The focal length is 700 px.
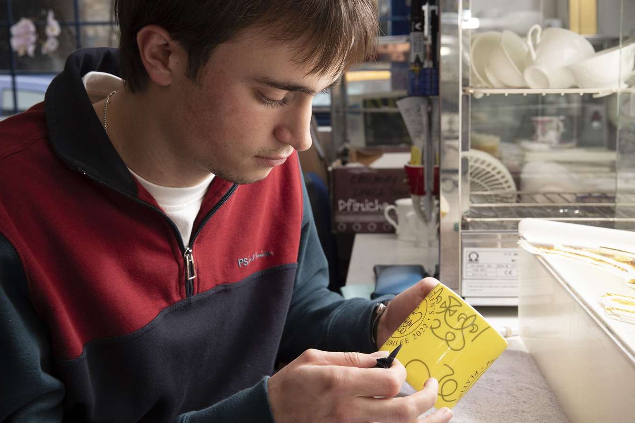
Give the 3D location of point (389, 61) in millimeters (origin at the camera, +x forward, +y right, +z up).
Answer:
(2793, 290, 607)

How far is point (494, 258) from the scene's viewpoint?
1382 mm

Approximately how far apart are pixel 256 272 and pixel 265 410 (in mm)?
417

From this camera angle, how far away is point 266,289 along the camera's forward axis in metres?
1.16

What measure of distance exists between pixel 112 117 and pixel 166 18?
21cm

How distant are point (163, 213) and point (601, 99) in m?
1.08

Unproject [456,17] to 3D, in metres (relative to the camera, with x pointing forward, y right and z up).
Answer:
(1.32, 0.27, 0.37)

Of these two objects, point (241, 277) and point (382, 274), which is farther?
point (382, 274)

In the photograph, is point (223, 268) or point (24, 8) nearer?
point (223, 268)

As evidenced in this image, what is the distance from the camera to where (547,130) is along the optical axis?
1.64 metres

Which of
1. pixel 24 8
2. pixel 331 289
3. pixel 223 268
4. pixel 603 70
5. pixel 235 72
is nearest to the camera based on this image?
pixel 235 72

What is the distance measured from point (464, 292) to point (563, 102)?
56 centimetres

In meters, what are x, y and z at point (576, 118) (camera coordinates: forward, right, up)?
(1.62, 0.61, 0.22)

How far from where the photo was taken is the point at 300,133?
893 millimetres

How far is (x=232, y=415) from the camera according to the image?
763 millimetres

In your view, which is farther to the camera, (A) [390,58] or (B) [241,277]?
(A) [390,58]

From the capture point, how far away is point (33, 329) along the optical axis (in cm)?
84

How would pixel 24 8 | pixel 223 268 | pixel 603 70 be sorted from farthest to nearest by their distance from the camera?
pixel 24 8 → pixel 603 70 → pixel 223 268

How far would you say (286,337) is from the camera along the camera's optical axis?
1.26 meters

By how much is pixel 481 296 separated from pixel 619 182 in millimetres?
422

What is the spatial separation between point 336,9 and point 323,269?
23.3 inches

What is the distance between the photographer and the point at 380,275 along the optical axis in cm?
161

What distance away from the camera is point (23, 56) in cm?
404
